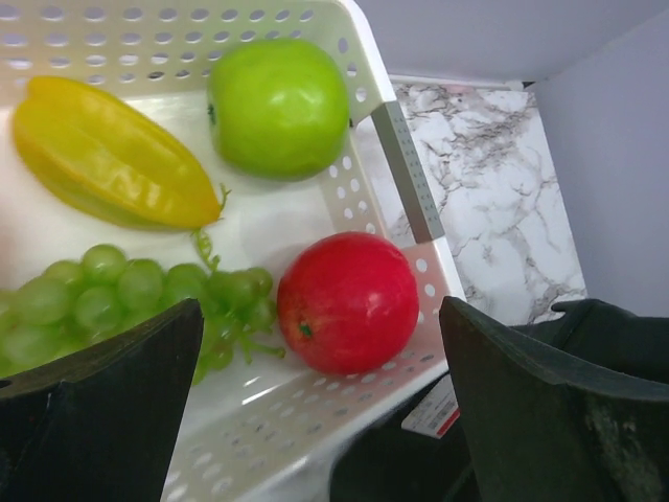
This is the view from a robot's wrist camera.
Prompt: Dragging a cursor across the photo from the right edge to the left edge, which would it pass first, the red apple at [347, 301] or the yellow fruit at [110, 155]?
Response: the red apple

Prompt: To approach the green apple at [277, 105] from the side facing the yellow fruit at [110, 155], do I come in from the left or right, in the camera view?
Response: left

Prompt: If the picture were flipped upside down, would the green apple at [277, 105] be below the red apple at [347, 301]?
Response: yes

